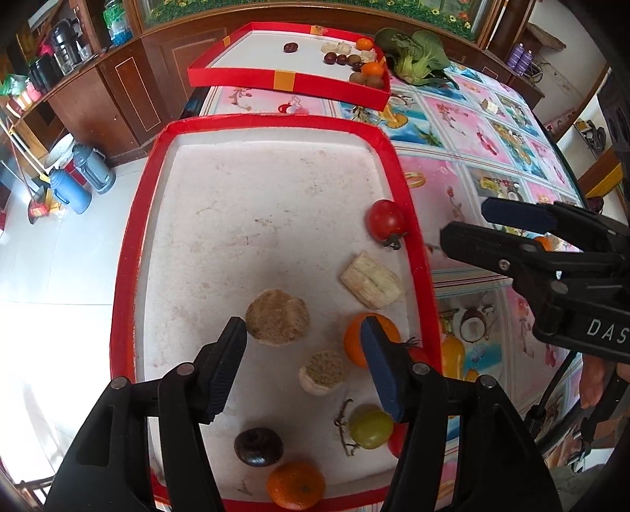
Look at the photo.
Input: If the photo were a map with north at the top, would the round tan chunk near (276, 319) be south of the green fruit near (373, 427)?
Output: No.
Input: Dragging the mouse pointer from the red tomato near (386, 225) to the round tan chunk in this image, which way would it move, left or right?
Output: Left.
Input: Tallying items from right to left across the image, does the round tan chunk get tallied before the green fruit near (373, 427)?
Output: No.
